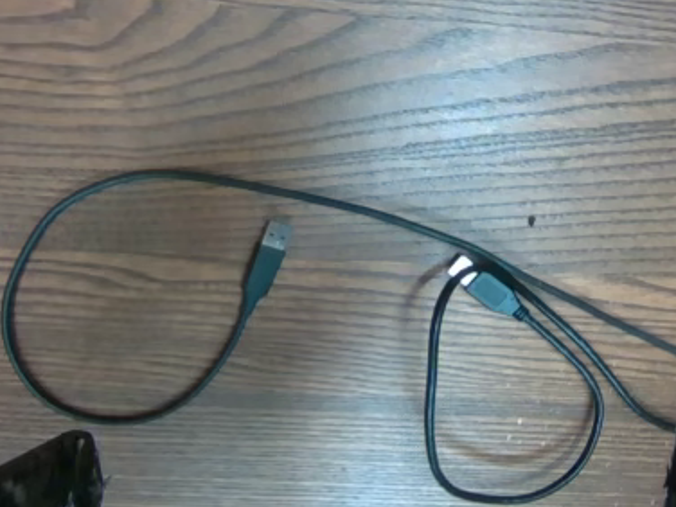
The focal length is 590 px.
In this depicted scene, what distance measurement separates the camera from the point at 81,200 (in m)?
0.298

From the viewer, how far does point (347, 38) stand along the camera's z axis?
0.284 meters

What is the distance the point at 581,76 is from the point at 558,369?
0.155 m

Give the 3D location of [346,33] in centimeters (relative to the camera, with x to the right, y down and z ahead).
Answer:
(0.4, -10.6, 28.4)

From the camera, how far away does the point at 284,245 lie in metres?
0.292

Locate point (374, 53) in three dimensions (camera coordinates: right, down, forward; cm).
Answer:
(1.8, -9.8, 28.5)

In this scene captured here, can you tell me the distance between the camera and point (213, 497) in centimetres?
32.2

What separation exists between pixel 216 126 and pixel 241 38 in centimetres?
4.3

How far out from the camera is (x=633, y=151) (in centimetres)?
29.1

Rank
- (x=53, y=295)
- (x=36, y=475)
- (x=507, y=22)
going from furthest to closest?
(x=53, y=295)
(x=507, y=22)
(x=36, y=475)

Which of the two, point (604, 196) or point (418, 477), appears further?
point (418, 477)

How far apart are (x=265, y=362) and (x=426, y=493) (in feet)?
0.385

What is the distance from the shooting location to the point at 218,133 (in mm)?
292

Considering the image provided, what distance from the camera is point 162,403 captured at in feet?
1.028

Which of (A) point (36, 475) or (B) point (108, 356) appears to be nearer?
(A) point (36, 475)

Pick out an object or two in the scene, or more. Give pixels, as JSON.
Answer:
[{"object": "cables", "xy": [486, 284]}]

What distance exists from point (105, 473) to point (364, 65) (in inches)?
9.89

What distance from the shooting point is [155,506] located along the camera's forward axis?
0.323 metres
